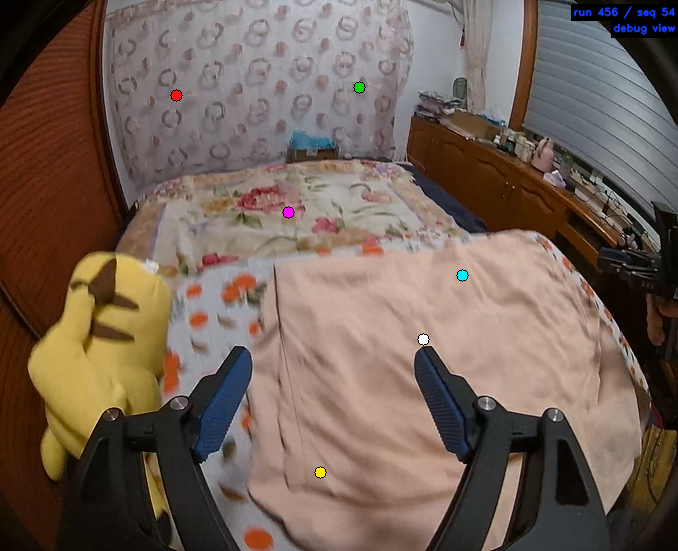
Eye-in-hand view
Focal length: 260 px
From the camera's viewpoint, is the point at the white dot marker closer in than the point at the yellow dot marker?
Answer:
Nope.
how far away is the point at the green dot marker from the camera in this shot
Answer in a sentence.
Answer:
The camera sees the point at the green dot marker at a depth of 153.5 centimetres.
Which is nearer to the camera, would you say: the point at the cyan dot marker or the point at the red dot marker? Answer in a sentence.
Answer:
From the camera's viewpoint, the closer of the point at the cyan dot marker and the point at the red dot marker is the point at the cyan dot marker.
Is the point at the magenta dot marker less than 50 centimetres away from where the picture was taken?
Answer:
Nope.
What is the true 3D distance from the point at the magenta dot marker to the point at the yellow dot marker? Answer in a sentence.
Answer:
As the crow flies, the point at the magenta dot marker to the point at the yellow dot marker is 83.9 centimetres.
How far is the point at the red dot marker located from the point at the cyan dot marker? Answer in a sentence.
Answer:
The actual distance between the point at the red dot marker and the point at the cyan dot marker is close to 196.6 centimetres.
